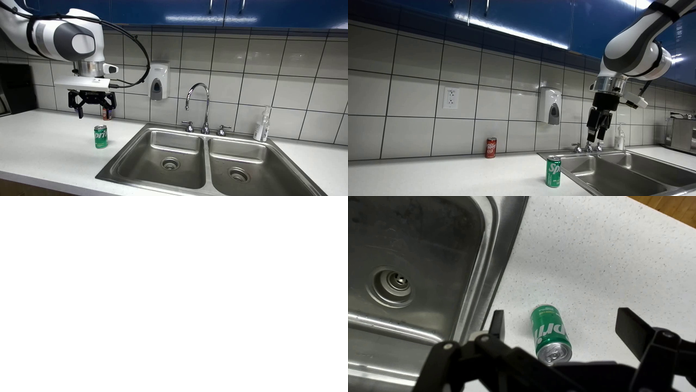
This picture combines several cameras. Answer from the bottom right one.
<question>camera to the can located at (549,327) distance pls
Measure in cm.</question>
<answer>Close to 33.7 cm.</answer>
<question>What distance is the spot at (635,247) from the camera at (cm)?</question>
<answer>Depth: 34.9 cm.</answer>
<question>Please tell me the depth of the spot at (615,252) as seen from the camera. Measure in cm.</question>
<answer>Its depth is about 35.1 cm.</answer>
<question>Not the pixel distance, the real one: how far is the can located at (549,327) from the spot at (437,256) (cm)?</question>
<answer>Close to 30.3 cm.</answer>
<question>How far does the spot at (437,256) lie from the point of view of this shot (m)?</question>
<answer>Depth: 0.471 m.</answer>
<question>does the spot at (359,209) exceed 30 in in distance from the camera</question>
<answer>no</answer>
